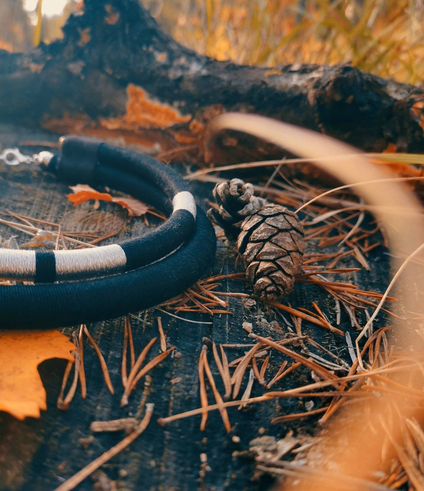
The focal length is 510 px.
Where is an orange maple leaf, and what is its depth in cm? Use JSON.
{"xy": [93, 194], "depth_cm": 25.4}
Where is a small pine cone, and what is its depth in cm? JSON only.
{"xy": [271, 250], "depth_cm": 20.3}
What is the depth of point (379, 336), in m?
0.193
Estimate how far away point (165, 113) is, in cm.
31.0
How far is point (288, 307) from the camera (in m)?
0.203
